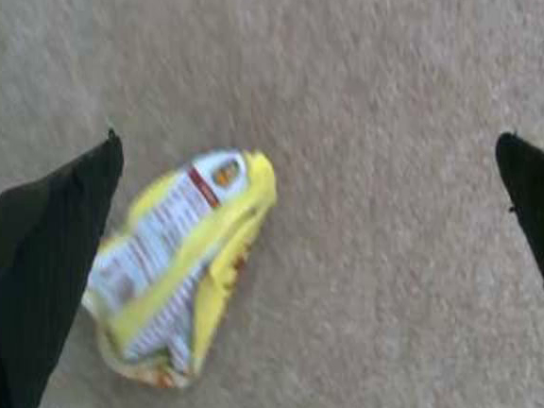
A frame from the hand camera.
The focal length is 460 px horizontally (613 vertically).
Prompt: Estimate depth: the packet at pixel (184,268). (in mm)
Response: 214 mm

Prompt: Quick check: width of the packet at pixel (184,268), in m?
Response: 0.058 m

